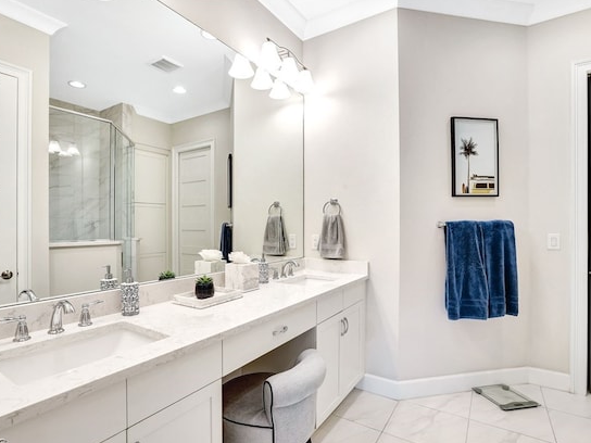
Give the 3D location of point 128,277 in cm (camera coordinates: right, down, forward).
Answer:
(-72, 24, 142)

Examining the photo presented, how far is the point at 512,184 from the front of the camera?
8.35 feet

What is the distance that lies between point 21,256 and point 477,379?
2.80m

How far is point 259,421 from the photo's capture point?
135cm

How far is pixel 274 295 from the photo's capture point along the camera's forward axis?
1783 mm

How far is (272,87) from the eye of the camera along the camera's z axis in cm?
243

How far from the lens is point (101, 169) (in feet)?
4.44

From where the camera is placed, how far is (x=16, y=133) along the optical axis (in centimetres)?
110

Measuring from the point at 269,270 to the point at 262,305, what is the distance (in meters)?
0.76

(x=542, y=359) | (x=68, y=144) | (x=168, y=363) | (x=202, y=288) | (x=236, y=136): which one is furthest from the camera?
(x=542, y=359)

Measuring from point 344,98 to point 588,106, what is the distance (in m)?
1.64

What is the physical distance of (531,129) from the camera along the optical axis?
2.57 meters

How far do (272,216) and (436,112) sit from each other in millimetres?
1354

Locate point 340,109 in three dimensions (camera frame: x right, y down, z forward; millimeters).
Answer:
(333, -844, 2584)

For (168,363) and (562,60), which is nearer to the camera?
(168,363)

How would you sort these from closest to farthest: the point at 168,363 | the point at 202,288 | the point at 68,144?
1. the point at 168,363
2. the point at 68,144
3. the point at 202,288

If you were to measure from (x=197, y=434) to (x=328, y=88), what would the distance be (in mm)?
2397

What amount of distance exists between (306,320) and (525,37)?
2.62m

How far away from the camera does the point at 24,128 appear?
3.68 feet

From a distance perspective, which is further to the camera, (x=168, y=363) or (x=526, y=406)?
(x=526, y=406)

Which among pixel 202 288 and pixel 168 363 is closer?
pixel 168 363

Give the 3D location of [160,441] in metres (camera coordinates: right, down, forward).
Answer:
(-0.40, 0.65, 0.98)

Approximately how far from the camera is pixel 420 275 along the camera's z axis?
7.83 ft
